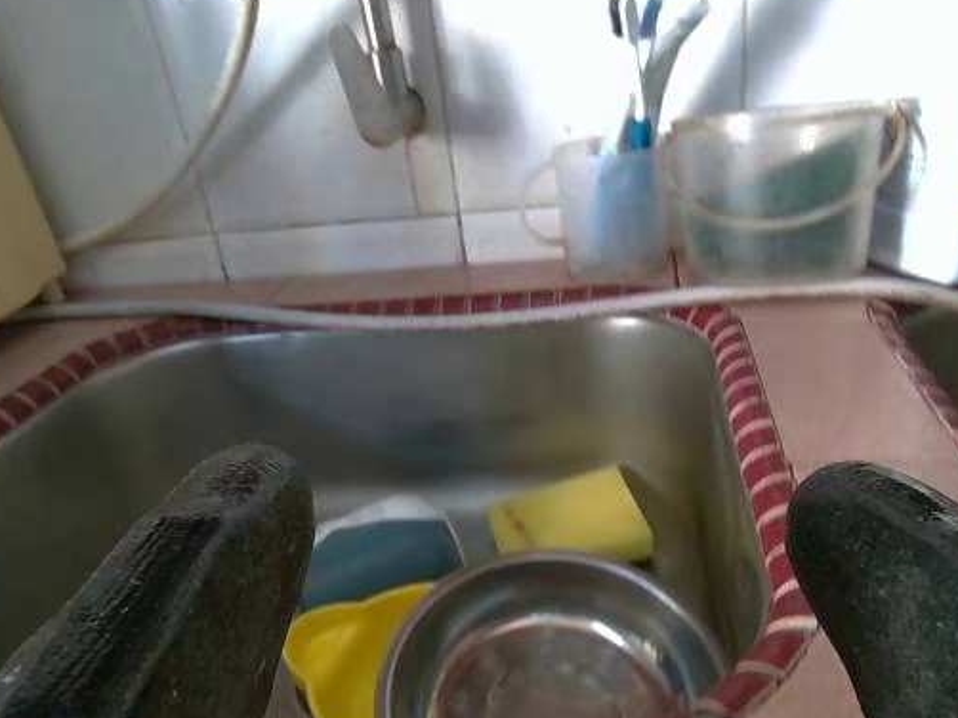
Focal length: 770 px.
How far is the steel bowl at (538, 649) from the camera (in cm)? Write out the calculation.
Physical size ≈ 13.8 cm
Endpoints: (392, 649), (718, 649)
Size in the image = 718 - 392 = 326 px
Depth = focal length * physical size / size in the image = 770 * 13.8 / 326 = 32.6 cm
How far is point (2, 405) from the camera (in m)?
0.427
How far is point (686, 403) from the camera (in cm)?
43.6
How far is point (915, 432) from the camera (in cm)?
29.5
